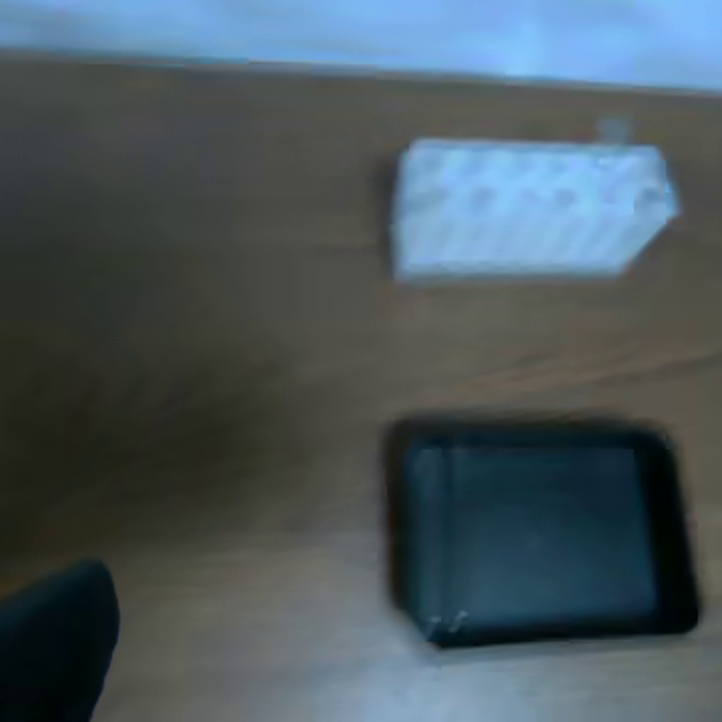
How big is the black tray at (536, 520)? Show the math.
Actual span ≈ 19.8 cm
Edge pixels: (392, 534), (684, 521)
Span in the image = √((684 − 392)² + (534 − 521)²) = 292 px
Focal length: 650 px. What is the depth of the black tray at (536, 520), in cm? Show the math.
Depth = focal length × actual span ÷ span in the image = 650 × 19.8 ÷ 292 = 44.1 cm
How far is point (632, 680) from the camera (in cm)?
41.3
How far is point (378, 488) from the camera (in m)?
0.43
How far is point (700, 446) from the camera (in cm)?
47.9
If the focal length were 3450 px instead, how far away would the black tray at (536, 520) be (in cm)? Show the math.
Depth = focal length × actual span ÷ span in the image = 3450 × 19.8 ÷ 292 = 233.9 cm
